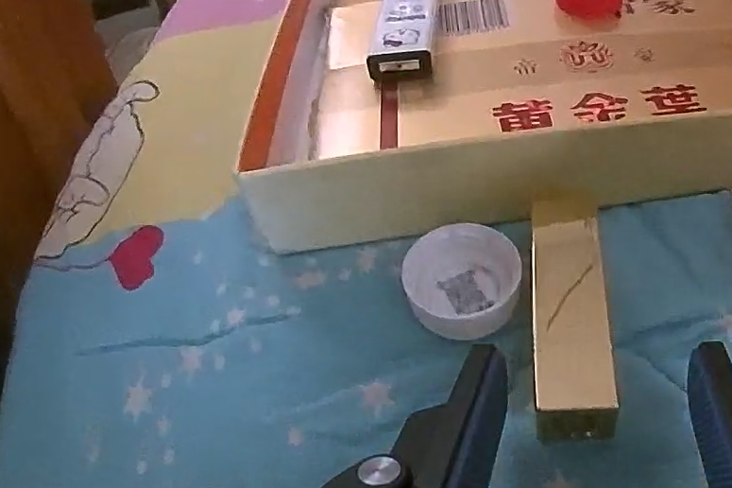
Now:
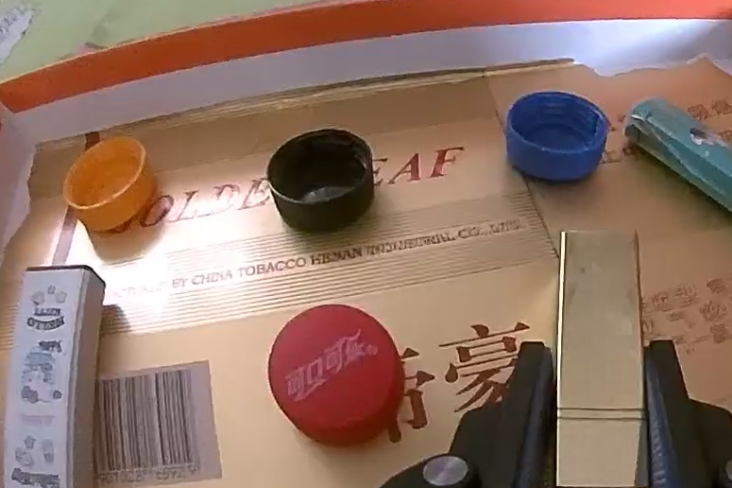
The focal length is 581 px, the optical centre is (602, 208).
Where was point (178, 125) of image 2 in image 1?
out of view
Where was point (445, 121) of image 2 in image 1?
out of view
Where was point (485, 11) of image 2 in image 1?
out of view
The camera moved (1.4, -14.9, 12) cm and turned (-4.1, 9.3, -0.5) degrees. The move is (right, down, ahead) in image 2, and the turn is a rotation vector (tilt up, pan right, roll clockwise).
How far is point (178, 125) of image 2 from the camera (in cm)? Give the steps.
In image 1: out of view, so can't triangulate
Depth ≈ 15.2 cm
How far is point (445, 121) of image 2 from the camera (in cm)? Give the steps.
In image 1: out of view, so can't triangulate
Depth ≈ 17.7 cm
